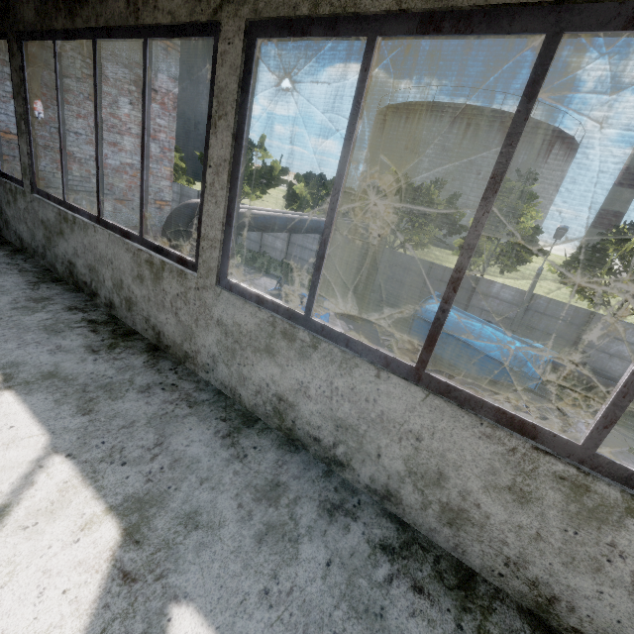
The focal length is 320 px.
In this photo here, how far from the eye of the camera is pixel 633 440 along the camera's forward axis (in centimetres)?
1278

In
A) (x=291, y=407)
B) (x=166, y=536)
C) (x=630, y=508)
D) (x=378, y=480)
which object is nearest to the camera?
(x=630, y=508)

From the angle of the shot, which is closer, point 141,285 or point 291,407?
point 291,407

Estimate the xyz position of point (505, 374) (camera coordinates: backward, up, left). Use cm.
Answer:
(-1185, -217, -706)

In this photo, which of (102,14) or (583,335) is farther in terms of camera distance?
(583,335)

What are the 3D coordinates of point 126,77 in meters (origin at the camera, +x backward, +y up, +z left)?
(-6.81, 5.14, 4.10)

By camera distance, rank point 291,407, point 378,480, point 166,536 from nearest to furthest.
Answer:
point 166,536 → point 378,480 → point 291,407

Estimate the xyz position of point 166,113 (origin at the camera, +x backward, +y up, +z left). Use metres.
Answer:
(-7.74, 4.97, 3.67)

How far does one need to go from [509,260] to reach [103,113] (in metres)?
24.1

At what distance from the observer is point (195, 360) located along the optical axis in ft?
8.46

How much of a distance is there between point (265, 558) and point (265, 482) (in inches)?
15.7

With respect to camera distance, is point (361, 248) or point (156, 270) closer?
point (156, 270)

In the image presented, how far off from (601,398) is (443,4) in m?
20.3

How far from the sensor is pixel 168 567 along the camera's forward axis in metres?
1.34

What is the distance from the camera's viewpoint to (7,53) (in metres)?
5.35

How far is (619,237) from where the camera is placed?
19.5 meters

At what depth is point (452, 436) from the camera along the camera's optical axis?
1.55 metres

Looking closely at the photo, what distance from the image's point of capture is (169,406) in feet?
7.21

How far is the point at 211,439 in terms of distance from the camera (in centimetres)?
202

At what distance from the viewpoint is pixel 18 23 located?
3074 mm

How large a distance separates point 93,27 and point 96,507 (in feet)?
11.0

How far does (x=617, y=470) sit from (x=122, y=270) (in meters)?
3.57

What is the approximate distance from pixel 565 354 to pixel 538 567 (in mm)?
20712
